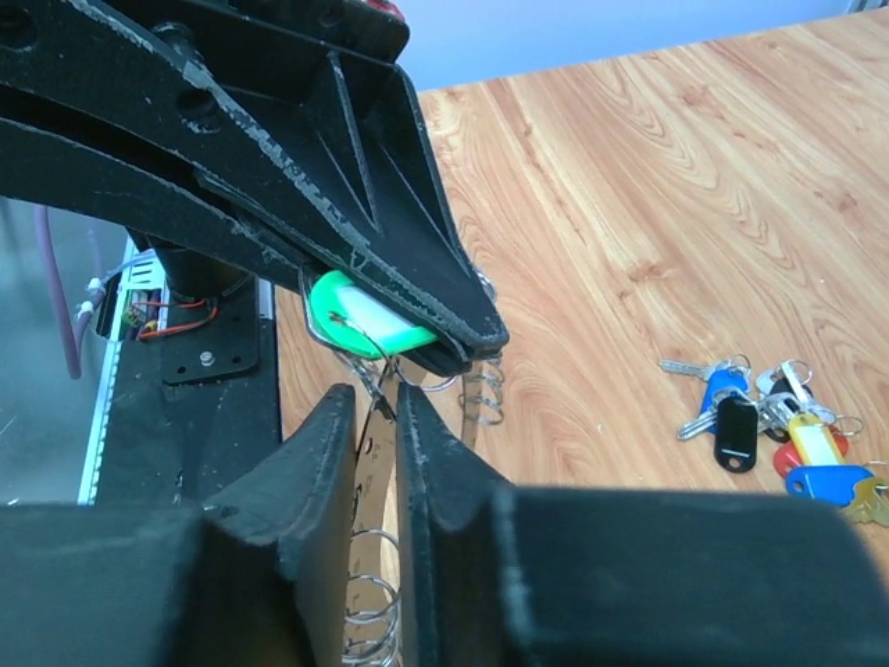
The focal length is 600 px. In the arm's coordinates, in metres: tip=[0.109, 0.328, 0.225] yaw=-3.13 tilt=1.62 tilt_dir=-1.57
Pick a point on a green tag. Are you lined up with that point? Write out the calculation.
Green tag: at (339, 299)
Spot straight below the gripper: (352, 402)
Gap right in the image ≈ 0.002 m
Gap up in the image ≈ 0.000 m
Image right, in the arm's axes = (cos(yaw), sin(yaw)) = (cos(-3.13), sin(-3.13)) = (-1.000, -0.012)
Image up, in the arm's axes = (-sin(yaw), cos(yaw)) = (0.012, -1.000)
Move = gap right × image right + gap up × image up = 0.002 × (-1.000, -0.012) + 0.000 × (0.012, -1.000) = (-0.002, 0.000) m
New position = tip + move = (0.109, 0.328) + (-0.002, 0.000) = (0.107, 0.328) m
Length of the move = √((-0.002)² + 0.000²) = 0.002 m
Lined up (within 0.02 m)? 0.002 < 0.02, so yes
